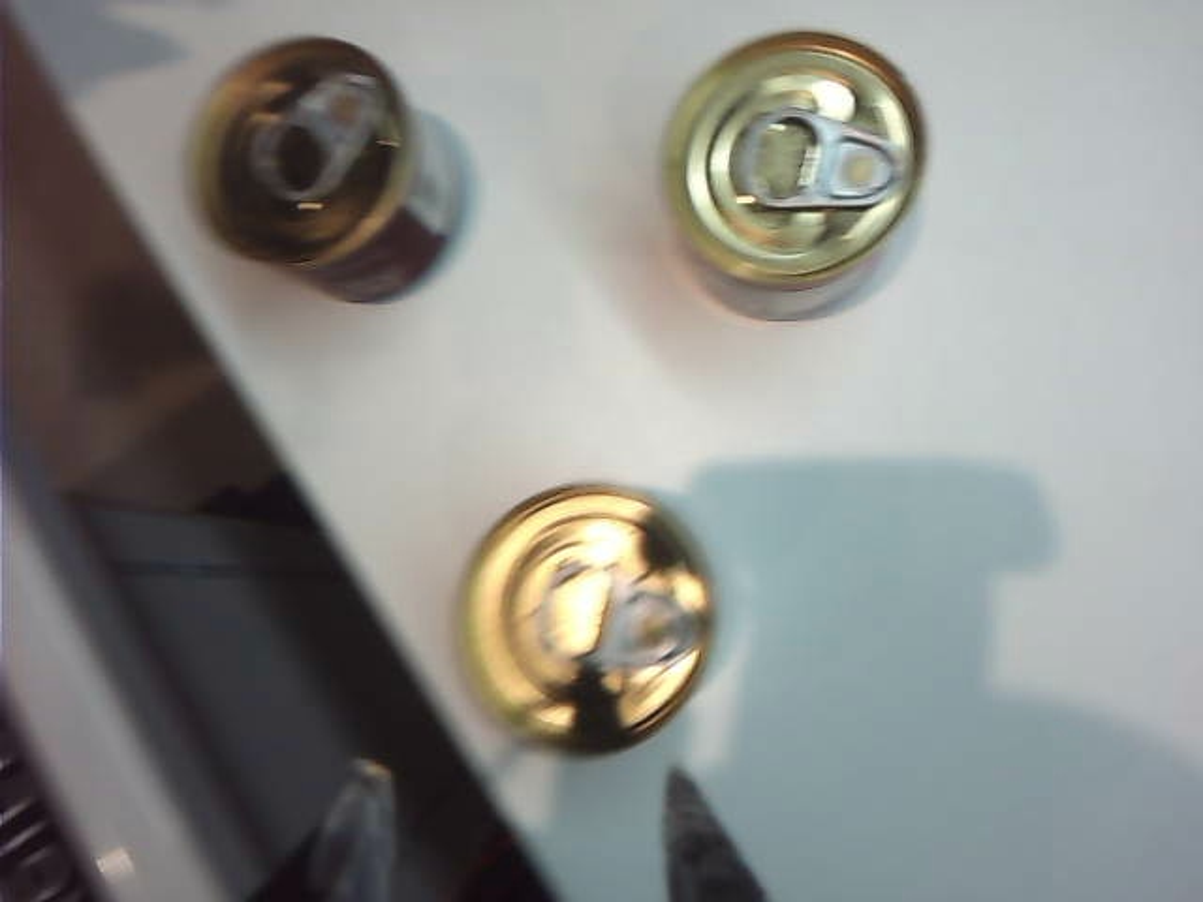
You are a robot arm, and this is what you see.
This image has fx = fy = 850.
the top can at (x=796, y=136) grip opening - 54 mm
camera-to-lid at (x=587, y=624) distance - 181 mm
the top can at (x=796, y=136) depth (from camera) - 185 mm
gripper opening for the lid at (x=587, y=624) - 52 mm
